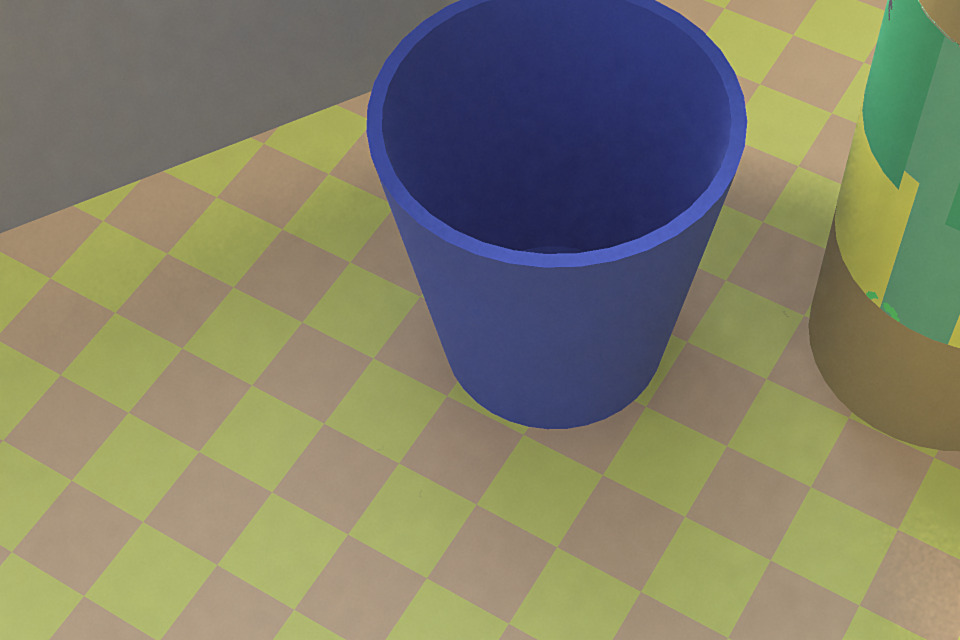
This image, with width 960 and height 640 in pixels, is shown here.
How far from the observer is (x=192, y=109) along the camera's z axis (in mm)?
382

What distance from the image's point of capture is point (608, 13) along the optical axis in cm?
31.9

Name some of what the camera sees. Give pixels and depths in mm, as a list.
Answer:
- cup [556, 176]: 355 mm

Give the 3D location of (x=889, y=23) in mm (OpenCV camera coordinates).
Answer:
(73, -53, 275)

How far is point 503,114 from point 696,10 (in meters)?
0.10

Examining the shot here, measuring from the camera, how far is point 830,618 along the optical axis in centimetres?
32.0

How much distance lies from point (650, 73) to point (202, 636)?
15.0 cm

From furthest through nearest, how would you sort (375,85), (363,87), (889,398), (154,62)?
(363,87) → (154,62) → (889,398) → (375,85)

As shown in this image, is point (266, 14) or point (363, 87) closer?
point (266, 14)

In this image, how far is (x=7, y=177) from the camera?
14.62 inches

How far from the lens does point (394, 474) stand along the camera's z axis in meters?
0.34

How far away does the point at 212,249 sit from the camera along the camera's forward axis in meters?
0.38

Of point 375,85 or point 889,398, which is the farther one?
point 889,398

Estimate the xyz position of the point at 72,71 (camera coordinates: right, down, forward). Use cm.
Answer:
(-9.3, -5.7, 35.6)

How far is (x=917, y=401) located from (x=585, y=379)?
71 mm

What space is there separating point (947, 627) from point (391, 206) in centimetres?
14.3

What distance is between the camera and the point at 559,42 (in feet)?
1.07

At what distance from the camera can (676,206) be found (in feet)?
1.10
